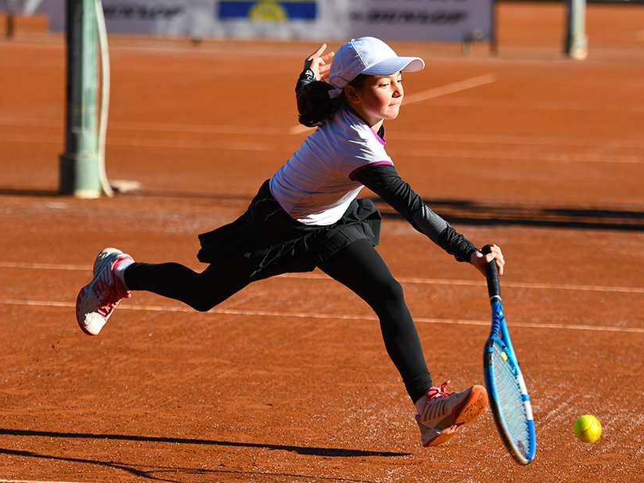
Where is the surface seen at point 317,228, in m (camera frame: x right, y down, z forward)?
(-0.02, -0.06, 4.63)

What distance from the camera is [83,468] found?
4.45 metres

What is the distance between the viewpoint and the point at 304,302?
748cm

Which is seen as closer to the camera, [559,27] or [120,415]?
[120,415]

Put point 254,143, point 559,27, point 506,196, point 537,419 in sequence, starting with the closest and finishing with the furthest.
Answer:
point 537,419 < point 506,196 < point 254,143 < point 559,27

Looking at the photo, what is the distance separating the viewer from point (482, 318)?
282 inches

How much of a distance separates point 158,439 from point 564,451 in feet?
6.20

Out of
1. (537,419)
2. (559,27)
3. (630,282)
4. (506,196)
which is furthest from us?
(559,27)

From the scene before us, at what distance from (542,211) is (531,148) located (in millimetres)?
4613

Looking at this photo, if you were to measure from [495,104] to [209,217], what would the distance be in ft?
34.5

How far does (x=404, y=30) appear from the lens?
24380 millimetres

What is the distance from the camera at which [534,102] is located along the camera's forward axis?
20.0 meters

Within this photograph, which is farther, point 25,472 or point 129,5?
point 129,5

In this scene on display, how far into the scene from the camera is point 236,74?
897 inches

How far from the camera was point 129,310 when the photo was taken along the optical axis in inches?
280

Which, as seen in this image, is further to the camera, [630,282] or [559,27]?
[559,27]

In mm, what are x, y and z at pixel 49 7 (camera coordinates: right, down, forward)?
(-6678, -5733, 25445)

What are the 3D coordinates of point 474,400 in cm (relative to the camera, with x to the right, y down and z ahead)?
(61, 64, 416)

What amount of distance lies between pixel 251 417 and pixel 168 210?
19.4ft

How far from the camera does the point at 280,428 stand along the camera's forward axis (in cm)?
501

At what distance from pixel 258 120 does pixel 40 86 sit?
5.73 m

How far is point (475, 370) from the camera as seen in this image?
237 inches

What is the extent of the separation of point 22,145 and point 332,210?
11.5 m
